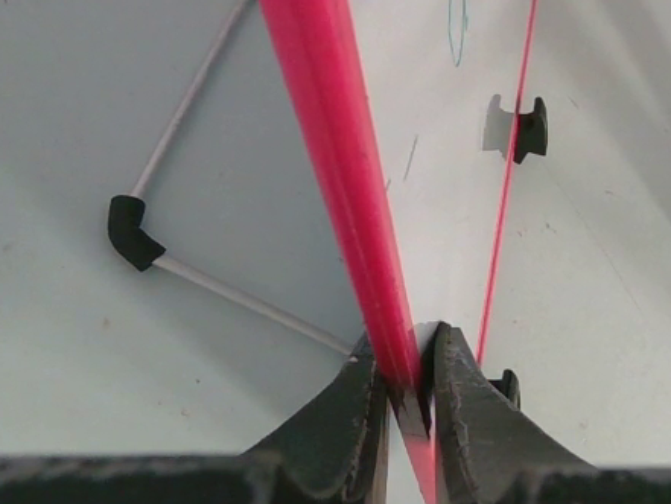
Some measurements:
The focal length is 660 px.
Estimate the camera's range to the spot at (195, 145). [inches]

approximately 10.0 inches

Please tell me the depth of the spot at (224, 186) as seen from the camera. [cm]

approximately 25.5 centimetres

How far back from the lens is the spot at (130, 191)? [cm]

approximately 23.6 centimetres

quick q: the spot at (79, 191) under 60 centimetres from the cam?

yes

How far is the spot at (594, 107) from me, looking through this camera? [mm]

approximately 411 millimetres

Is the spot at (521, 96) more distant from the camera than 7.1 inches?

yes

